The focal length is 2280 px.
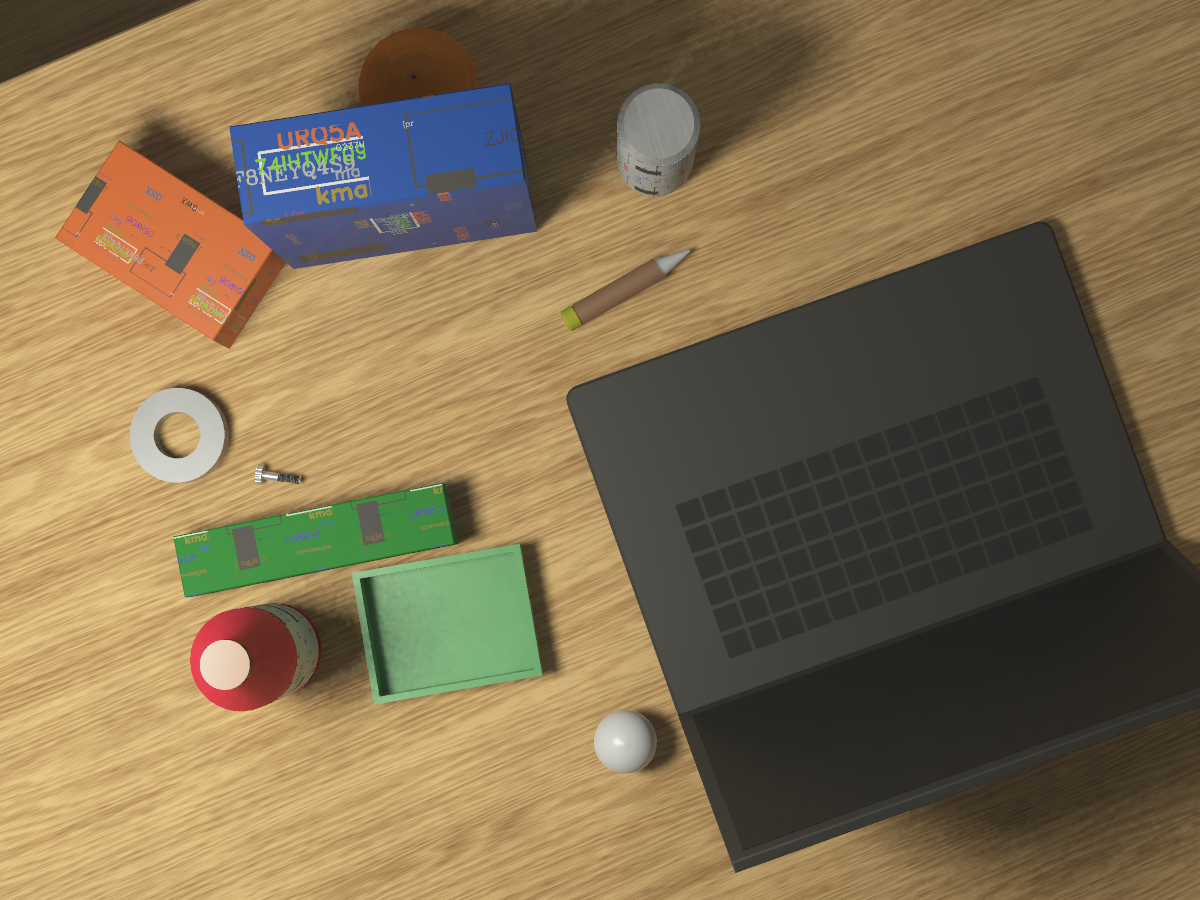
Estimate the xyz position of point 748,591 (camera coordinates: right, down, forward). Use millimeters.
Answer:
(101, 97, 1559)

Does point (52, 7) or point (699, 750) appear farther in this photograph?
point (52, 7)

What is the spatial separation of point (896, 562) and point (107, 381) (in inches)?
21.97

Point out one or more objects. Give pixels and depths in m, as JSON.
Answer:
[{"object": "bolt", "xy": [273, 476], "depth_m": 1.567}, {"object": "laptop", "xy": [892, 544], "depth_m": 1.561}]

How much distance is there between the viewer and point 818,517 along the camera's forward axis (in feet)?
5.123

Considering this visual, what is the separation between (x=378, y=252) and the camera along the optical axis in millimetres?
1566

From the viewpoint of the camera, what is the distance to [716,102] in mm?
1587

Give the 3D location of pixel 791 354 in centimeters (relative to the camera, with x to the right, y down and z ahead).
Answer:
(13.1, -6.6, 156.7)

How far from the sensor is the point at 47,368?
158.1 cm

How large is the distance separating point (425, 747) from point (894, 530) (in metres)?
0.354

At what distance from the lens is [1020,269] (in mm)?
1569

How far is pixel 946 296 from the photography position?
156.8 cm

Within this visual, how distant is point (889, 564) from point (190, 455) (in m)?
0.483

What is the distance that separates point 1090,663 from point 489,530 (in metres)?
0.417

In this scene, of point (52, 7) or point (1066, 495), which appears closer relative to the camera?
point (1066, 495)

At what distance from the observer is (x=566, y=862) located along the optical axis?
156.5 centimetres

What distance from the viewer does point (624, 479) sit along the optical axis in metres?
1.564
